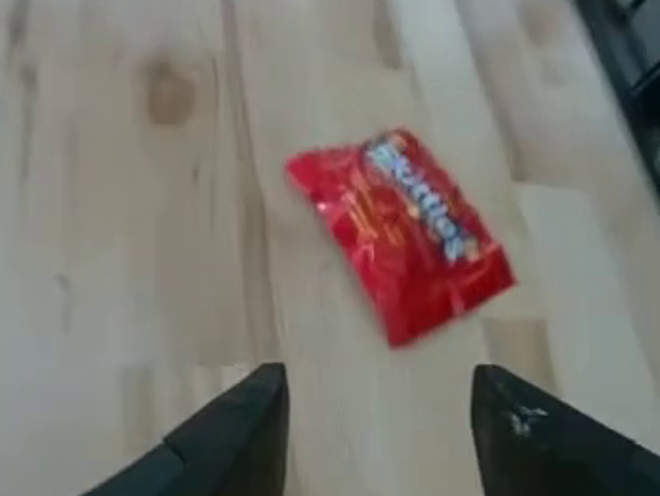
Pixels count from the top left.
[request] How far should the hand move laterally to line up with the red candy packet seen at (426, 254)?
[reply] Right by 2.6 centimetres.
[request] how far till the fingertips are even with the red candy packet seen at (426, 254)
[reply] 12.9 centimetres.
